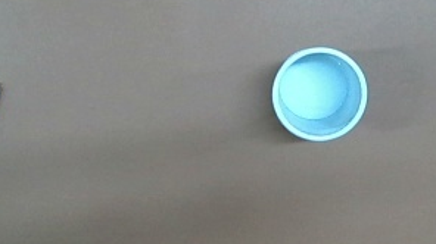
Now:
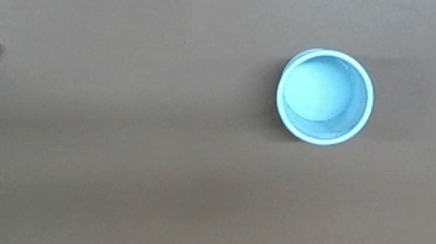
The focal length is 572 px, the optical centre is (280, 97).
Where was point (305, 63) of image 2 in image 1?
[297, 64]
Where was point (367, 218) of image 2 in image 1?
[378, 208]
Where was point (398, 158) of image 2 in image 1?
[401, 145]
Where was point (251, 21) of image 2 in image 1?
[239, 29]
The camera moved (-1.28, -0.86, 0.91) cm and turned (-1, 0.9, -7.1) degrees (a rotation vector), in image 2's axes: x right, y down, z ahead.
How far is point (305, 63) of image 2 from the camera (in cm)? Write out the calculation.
Same point in image 1: (297, 64)
Lens distortion: small
With the camera's turn undone = (297, 64) rotated by (1, -0.9, 7.1) degrees = (293, 56)
Parallax in x = 293 − 305 = -12 px
Pixels from centre = 293 − 280 = 13 px
Depth = (focal length × move right − pixels from centre × move ahead) / parallax = (572 × (-1.28) − 13 × 0.91) / (-12) = (-732.16 − 11.83) / (-12) = -743.99 / (-12) = 62.0 cm
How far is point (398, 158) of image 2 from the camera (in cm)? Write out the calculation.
Same point in image 1: (401, 145)
Lens distortion: small
With the camera's turn undone = (401, 145) rotated by (1, -0.9, 7.1) degrees = (385, 149)
Parallax in x = 385 − 398 = -13 px
Pixels from centre = 385 − 280 = 105 px
Depth = (focal length × move right − pixels from centre × move ahead) / parallax = (572 × (-1.28) − 105 × 0.91) / (-13) = (-732.16 − 95.55) / (-13) = -827.71 / (-13) = 63.7 cm
